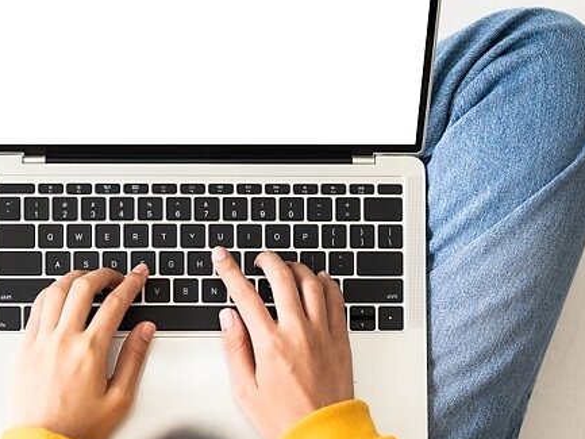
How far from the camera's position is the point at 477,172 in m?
0.84

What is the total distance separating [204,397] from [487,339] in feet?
0.70

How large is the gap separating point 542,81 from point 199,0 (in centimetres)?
28

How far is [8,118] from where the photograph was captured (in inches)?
30.4

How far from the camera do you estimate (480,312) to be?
0.82 meters

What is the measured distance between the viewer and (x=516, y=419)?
0.90 m

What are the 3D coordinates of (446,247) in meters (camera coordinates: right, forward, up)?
(0.12, 0.83, -0.02)

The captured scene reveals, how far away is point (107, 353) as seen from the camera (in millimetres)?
778

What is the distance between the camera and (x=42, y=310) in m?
0.78

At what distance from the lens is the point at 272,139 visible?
80 centimetres

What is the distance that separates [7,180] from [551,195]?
0.40 metres

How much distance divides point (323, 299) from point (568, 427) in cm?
31

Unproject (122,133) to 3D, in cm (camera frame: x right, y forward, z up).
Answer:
(-12, 79, 6)

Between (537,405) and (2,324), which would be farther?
(537,405)

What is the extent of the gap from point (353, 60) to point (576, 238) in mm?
230

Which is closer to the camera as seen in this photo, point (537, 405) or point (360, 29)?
point (360, 29)

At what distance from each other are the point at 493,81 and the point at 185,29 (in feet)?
0.86

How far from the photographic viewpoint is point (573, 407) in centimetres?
98

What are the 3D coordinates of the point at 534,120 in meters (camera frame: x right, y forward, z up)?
(0.18, 0.84, 0.07)

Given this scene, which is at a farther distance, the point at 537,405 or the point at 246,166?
the point at 537,405

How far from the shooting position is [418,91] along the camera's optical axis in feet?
2.59
